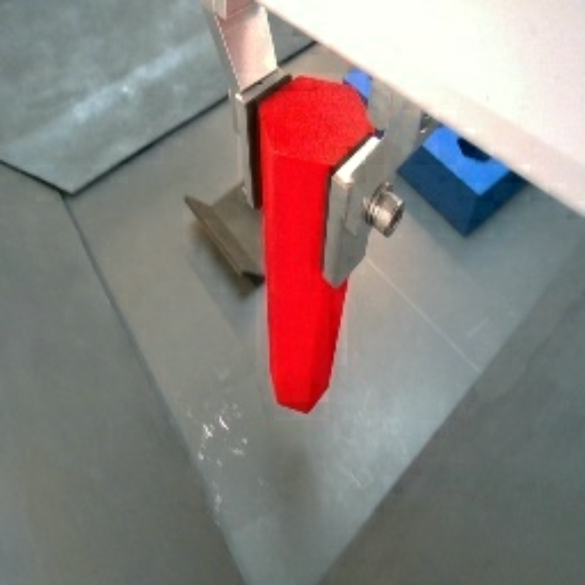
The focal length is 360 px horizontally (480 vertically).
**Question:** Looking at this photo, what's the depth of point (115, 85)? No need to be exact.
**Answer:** 21 inches, roughly.

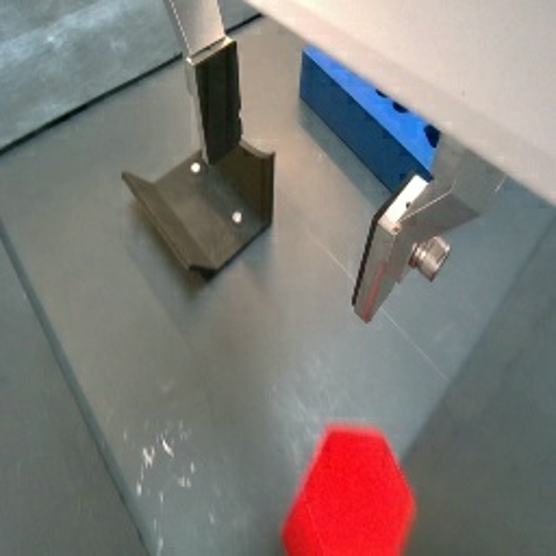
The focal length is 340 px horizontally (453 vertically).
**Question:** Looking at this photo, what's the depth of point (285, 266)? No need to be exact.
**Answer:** 14 inches, roughly.

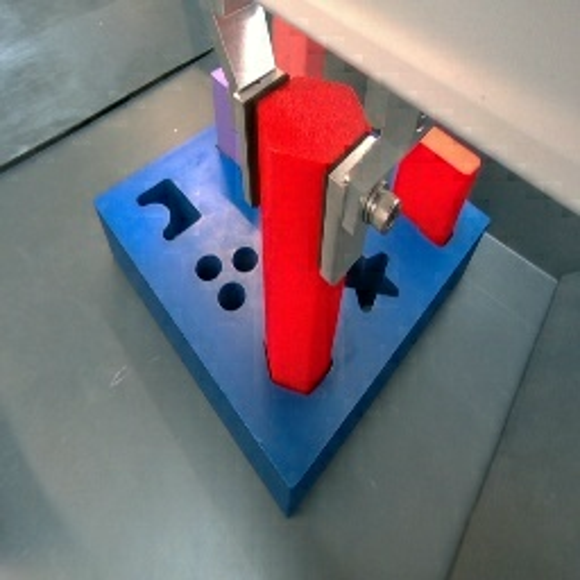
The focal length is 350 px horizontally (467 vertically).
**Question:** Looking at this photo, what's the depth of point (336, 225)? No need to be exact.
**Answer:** 5 inches, roughly.

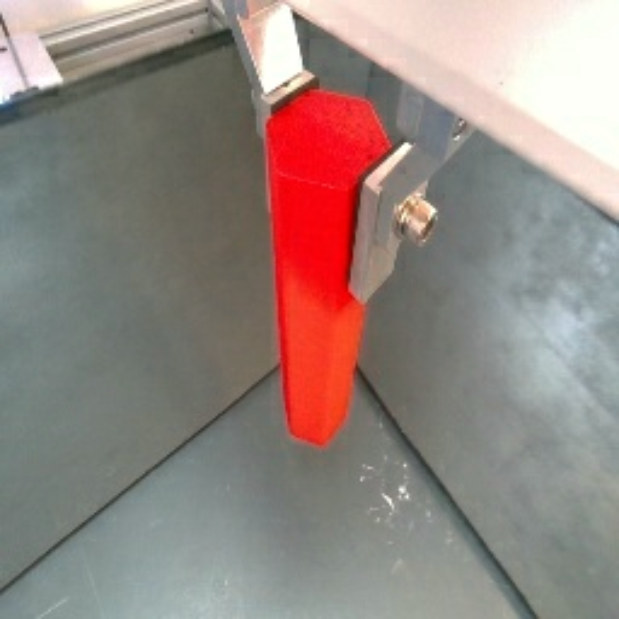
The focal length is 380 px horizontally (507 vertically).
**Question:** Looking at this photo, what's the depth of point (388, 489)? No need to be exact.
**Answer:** 13 inches, roughly.

